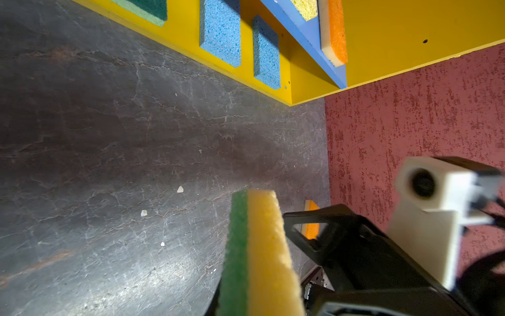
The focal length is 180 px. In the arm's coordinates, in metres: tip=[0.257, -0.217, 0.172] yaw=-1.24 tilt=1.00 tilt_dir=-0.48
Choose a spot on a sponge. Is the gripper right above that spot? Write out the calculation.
Sponge: pixel (262, 254)
Going straight down, the gripper lands at: (139, 221)
Offset right in the image ≈ -0.026 m, ignoring height (the point only appears right of the landing spot because of the viewpoint)
Offset up in the image ≈ 0.015 m, ignoring height (the point only appears below the landing spot because of the viewpoint)
Image right, in the arm's axes = (cos(yaw), sin(yaw)) = (cos(-1.24), sin(-1.24)) = (0.325, -0.946)
Image up, in the arm's axes = (-sin(yaw), cos(yaw)) = (0.946, 0.325)
Move = offset right * image right + offset up * image up = -0.026 * (0.325, -0.946) + 0.015 * (0.946, 0.325) = (0.006, 0.029) m
New position = tip + move = (0.257, -0.217) + (0.006, 0.029) = (0.263, -0.188) m
Length of the move = sqrt(0.006^2 + 0.029^2) = 0.030 m
Lined up (within 0.02 m)? 0.030 >= 0.02, so no
